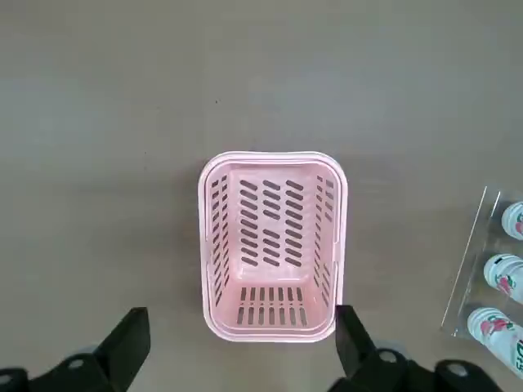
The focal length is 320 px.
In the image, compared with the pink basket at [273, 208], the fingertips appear lower.
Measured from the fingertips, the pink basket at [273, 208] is 42.5 cm away.
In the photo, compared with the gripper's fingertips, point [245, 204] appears higher.
